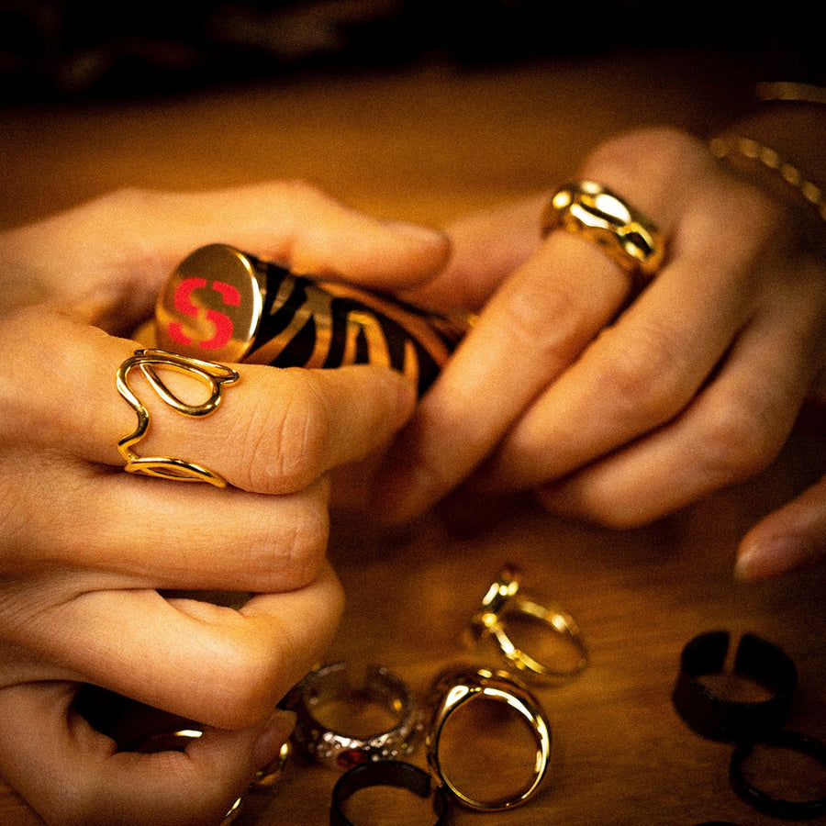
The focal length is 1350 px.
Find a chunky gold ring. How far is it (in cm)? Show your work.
Location: (493, 692)
Opposite edges: (460, 668), (520, 802)
Apparent span = √((520 - 460)² + (802 - 668)²) = 147 px
Actual span ≈ 2.4 cm
Distance from the camera = focal length × actual span / apparent span = 1350 × 2.4 / 147 = 22.0 cm
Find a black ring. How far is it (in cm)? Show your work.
Location: (728, 710)
Opposite edges: (674, 686), (793, 690)
Apparent span = √((793 - 674)² + (690 - 686)²) = 119 px
Actual span ≈ 2.0 cm
Distance from the camera = focal length × actual span / apparent span = 1350 × 2.0 / 119 = 22.7 cm
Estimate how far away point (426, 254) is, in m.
0.259
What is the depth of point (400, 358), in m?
0.243
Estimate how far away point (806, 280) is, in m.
0.266
